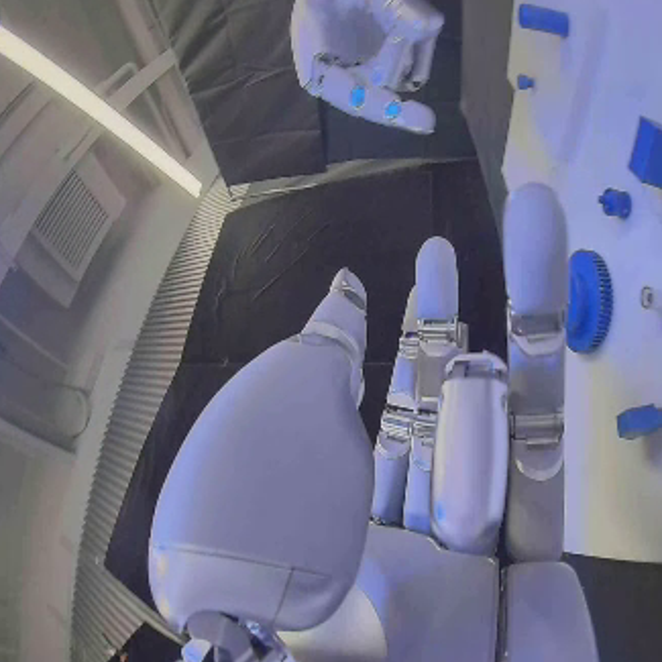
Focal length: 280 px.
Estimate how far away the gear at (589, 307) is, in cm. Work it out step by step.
Physical size ≈ 5.6 cm
Edges: (589, 251), (589, 353)
Apparent size = 353 - 251 = 102 px
Depth = focal length * physical size / apparent size = 280 * 5.6 / 102 = 15.4 cm
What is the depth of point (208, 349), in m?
1.043
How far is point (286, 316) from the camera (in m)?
0.962
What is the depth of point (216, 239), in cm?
133.0
